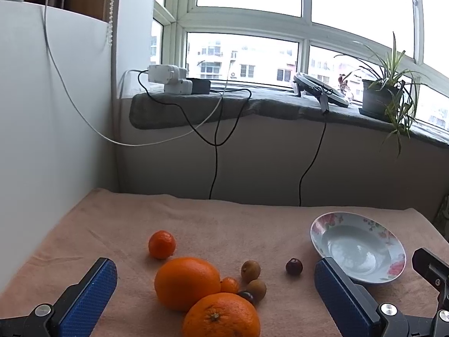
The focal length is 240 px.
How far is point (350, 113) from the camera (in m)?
0.539
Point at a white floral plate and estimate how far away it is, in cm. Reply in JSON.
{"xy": [371, 255], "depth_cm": 33.3}
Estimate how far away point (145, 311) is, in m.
0.245
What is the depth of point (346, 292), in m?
0.075
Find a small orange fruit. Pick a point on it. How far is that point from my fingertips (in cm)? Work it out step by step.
Where the fingertips would meet: pixel (215, 252), depth ≈ 13.1 cm
Small orange fruit: pixel (161, 245), depth ≈ 32.0 cm
Ahead = object depth - fingertip depth = 32.0 - 13.1 = 18.9 cm
Right of the fingertips ≈ -7.6 cm
Down from the fingertips ≈ 4.1 cm
Distance = √(ahead² + right² + down²) = √(18.9² + (-7.6)² + 4.1²) = 20.8 cm
